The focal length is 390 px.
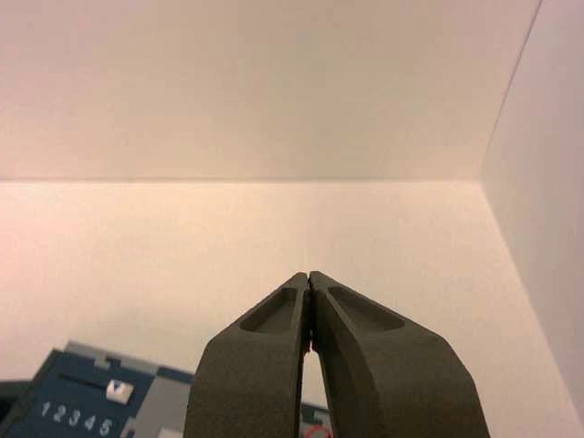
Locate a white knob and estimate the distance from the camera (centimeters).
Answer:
(118, 390), 31.4 centimeters

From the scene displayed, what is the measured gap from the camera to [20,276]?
0.52 metres

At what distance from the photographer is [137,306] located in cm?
48.1

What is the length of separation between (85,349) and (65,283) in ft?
0.64

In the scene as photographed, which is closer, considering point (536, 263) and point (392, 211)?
point (536, 263)

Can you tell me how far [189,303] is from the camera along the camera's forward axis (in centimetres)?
48.0

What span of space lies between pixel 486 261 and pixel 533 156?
0.459ft

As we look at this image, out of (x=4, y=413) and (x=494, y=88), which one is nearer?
(x=4, y=413)

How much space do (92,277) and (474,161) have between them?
56.3cm

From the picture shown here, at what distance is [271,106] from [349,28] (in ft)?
0.46

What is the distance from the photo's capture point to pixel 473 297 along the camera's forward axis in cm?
46.7

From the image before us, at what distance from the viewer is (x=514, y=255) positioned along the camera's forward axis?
499mm

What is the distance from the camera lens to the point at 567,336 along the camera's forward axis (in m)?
0.40

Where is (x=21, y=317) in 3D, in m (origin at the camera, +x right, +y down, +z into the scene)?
(-0.340, 0.123, 0.478)

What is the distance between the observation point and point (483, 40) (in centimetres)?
45.4

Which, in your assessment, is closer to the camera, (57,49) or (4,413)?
(4,413)

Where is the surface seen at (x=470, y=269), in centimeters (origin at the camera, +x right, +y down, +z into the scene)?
(22.7, 6.5, 49.4)

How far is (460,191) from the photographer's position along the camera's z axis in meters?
0.59
